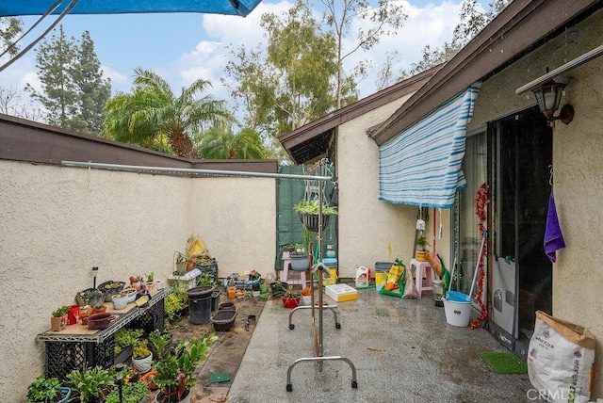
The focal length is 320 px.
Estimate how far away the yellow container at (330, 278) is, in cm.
573.8
